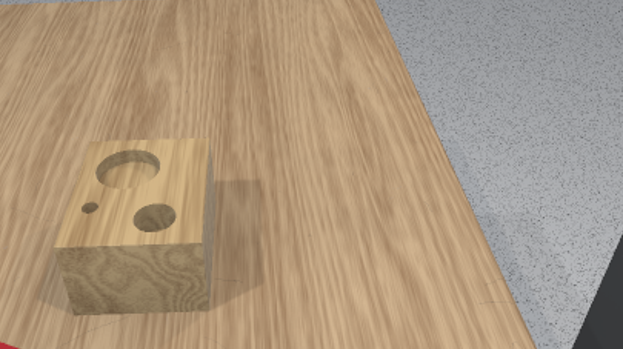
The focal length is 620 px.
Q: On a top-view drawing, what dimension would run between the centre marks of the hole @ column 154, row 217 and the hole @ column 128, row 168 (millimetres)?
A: 38 mm
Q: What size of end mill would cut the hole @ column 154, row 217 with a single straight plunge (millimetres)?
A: 18 mm
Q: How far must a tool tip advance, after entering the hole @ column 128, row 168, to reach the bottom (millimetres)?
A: 7 mm
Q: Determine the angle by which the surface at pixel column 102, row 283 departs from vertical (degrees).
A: 0 degrees
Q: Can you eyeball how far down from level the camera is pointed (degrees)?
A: 38 degrees
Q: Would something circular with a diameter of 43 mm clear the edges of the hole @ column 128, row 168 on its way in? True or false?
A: false
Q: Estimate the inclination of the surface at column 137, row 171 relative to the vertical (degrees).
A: 90 degrees
